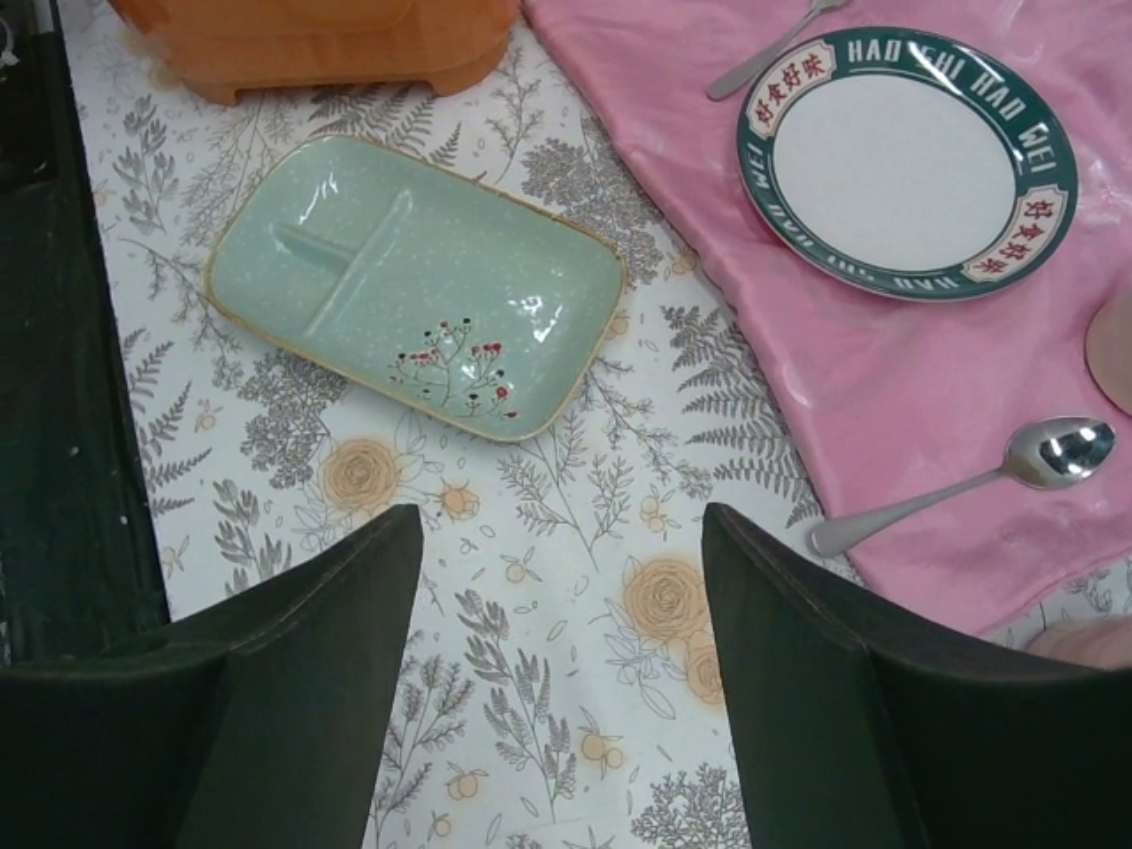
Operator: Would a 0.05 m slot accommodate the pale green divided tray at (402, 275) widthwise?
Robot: No.
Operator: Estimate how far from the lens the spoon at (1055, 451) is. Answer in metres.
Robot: I'd estimate 0.350 m.
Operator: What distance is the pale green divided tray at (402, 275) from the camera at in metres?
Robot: Somewhere near 0.396 m.
